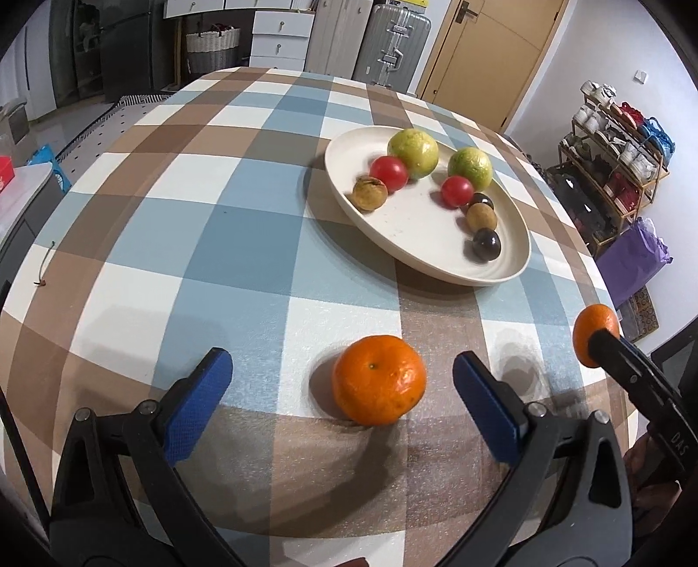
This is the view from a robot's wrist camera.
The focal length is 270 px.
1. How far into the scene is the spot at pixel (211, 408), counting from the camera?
3.3 inches.
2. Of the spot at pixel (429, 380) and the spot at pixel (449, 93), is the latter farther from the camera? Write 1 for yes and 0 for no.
1
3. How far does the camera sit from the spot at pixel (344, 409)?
4.0 inches.
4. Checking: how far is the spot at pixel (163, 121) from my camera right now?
9.2 inches.
